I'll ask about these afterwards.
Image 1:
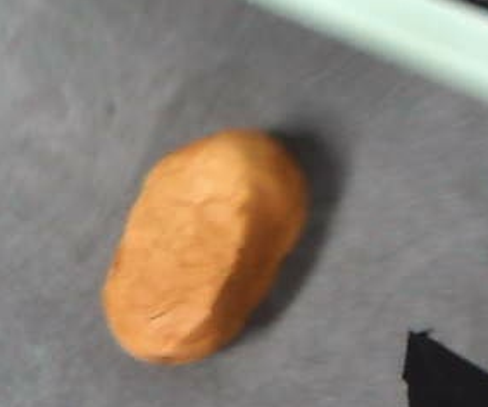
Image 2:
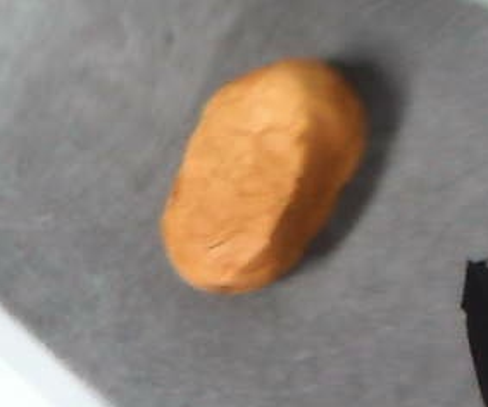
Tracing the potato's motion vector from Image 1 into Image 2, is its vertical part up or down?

up

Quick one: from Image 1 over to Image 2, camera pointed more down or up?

down

